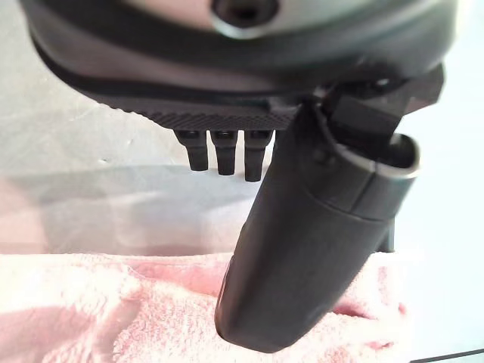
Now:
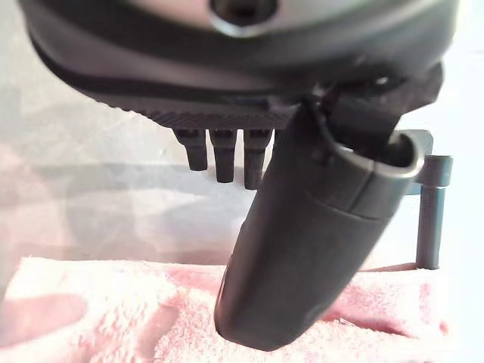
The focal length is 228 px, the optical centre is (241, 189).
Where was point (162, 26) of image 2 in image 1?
on the gripper
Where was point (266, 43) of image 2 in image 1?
on the gripper
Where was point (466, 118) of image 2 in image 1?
out of view
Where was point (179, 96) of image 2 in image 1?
on the gripper
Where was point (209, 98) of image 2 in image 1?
on the gripper
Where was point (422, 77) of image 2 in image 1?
on the gripper
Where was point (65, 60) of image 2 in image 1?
on the gripper
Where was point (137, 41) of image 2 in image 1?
on the gripper
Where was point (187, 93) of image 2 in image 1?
on the gripper
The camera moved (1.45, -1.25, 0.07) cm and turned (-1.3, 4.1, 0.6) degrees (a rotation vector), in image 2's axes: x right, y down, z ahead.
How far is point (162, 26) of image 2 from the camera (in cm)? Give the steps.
In image 1: it moves with the camera, so can't triangulate
Estimated depth ≈ 4.2 cm
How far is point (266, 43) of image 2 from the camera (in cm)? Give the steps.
In image 1: it moves with the camera, so can't triangulate
Estimated depth ≈ 4.8 cm
